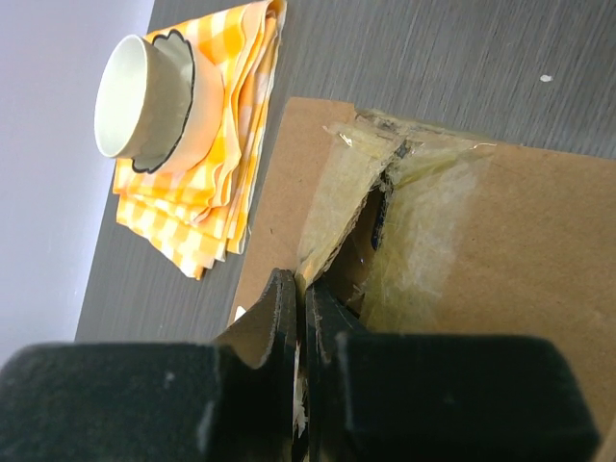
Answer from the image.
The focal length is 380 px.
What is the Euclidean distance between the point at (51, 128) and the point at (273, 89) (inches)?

14.1

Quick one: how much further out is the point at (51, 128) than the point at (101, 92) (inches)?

4.6

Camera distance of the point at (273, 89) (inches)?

13.1

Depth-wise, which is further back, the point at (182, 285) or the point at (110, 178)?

point at (110, 178)

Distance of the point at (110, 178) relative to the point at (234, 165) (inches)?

13.3

